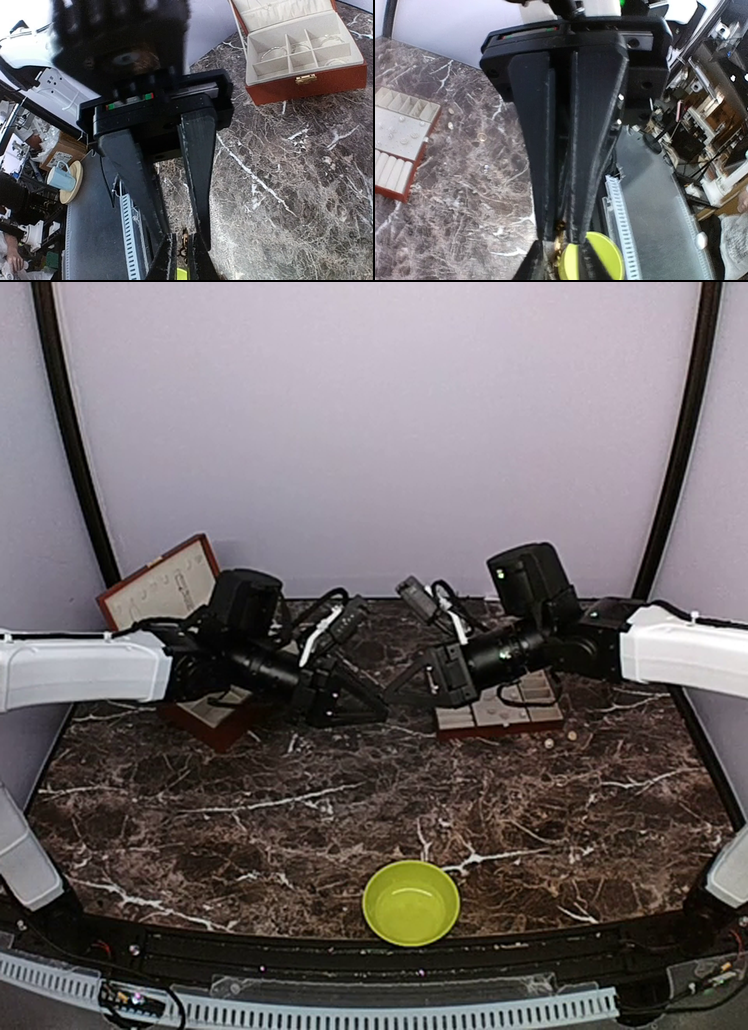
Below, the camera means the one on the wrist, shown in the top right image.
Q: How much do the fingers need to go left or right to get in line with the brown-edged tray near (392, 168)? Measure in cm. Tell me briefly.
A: Probably 24.9 centimeters to the left.
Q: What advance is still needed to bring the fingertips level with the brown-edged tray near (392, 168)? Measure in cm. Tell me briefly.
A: It's 12.7 centimeters.
